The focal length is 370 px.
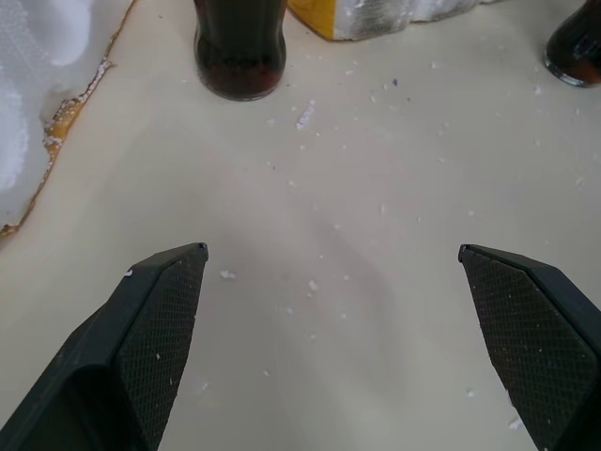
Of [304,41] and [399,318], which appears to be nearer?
[399,318]

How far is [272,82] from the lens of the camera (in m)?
0.231

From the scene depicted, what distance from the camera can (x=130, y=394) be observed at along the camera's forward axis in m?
0.060

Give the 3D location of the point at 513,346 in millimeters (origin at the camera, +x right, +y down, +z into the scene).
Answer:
(46, 26, 79)

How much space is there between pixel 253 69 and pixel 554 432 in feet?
0.698

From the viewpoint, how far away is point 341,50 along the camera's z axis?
0.265m

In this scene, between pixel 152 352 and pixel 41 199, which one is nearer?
pixel 152 352

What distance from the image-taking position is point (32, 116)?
0.187 metres

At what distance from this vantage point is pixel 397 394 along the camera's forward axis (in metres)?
0.157

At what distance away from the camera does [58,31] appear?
0.634 ft

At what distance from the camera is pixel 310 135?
222mm

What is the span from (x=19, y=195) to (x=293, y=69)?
0.175 metres

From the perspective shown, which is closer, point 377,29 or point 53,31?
point 53,31

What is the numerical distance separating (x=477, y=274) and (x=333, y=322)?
0.086m

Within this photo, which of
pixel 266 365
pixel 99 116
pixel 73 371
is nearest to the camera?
pixel 73 371

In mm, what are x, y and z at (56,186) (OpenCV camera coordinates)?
(-123, -21, 187)

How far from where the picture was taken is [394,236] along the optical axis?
0.194 meters

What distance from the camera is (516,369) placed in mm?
77

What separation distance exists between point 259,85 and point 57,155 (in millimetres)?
119

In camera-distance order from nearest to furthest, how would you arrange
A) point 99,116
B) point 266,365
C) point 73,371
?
point 73,371 → point 266,365 → point 99,116

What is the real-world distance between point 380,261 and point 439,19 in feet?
0.714

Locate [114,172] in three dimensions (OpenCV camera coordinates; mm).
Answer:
(-98, -29, 195)

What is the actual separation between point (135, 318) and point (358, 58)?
251mm
